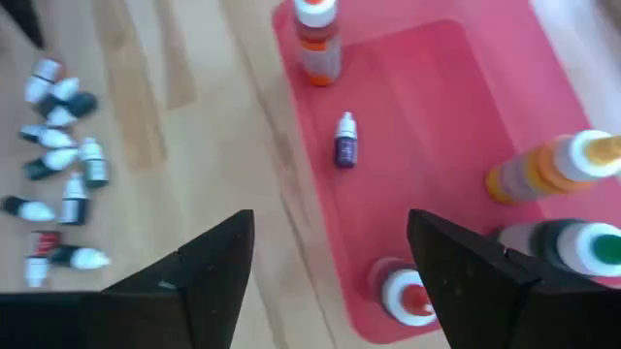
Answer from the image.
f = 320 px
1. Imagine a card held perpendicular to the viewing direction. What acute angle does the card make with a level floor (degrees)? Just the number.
13
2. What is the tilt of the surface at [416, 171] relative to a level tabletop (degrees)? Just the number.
0
